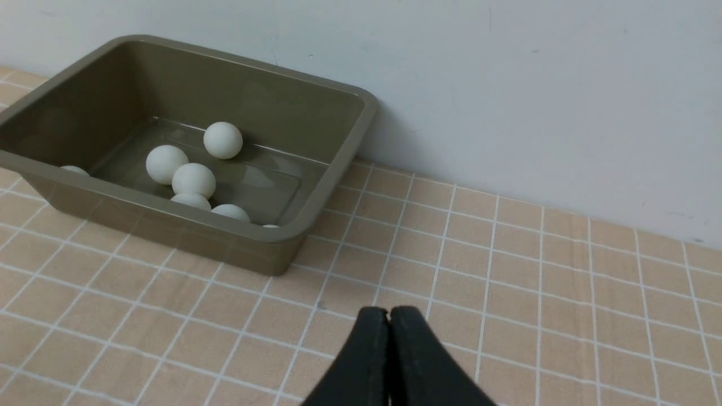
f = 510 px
Question: If this picture were projected onto a screen, which side would the box at <136, 99> be on for the audience in front: right or left?
Answer: left

Question: Before grasping, the arm should get the plain ball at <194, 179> into the image centre. Should the camera yaw right or left?
Answer: left

